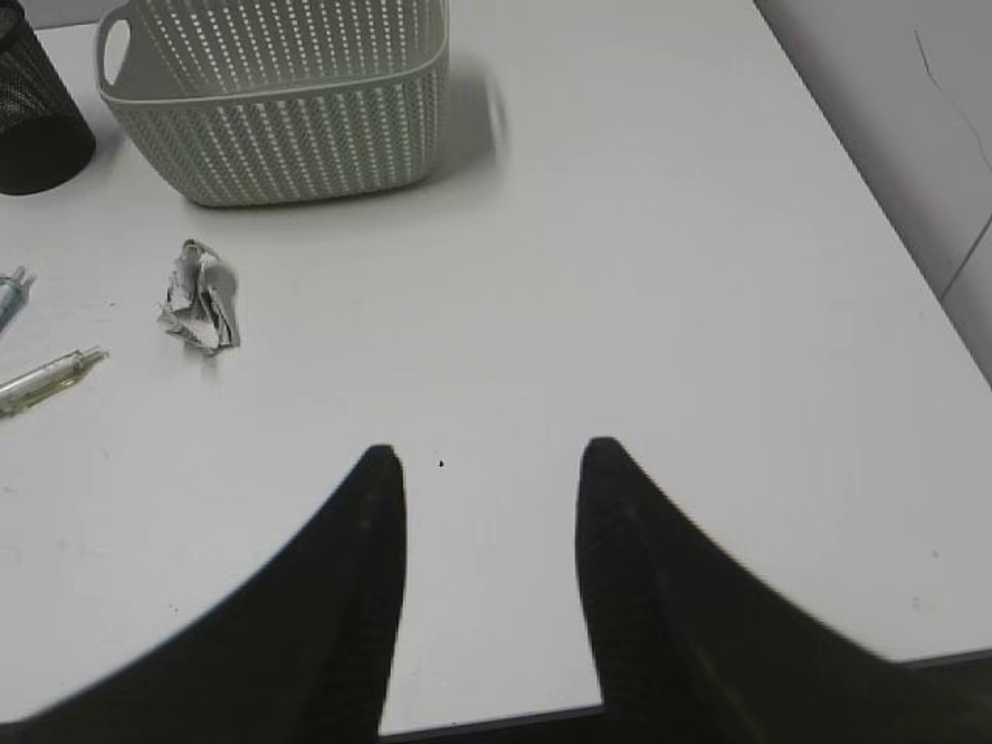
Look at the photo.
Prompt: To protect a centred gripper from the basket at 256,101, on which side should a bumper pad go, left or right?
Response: Left

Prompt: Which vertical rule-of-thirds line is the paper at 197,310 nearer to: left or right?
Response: Left

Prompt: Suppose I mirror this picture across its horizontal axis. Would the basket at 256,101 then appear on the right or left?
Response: Left

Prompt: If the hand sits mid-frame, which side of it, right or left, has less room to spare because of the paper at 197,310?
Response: Left

